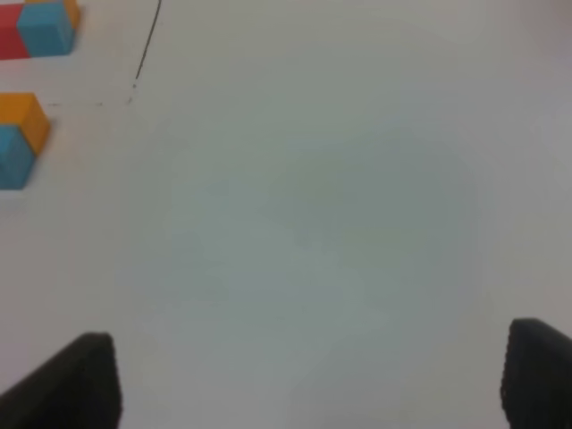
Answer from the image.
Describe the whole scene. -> A mostly bare, pale grey surface fills the view, with a few coloured blocks at the left edge and upper left corner. A thin dark line runs down from the top edge near the blocks. Two dark, blurry shapes, probably the gripper's fingers, show in the bottom corners.
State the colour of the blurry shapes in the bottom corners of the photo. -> They are black.
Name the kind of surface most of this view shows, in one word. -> Tabletop
The orange block at (22, 121) within 23 inches of the fingers' ends? Format: JSON -> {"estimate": true}
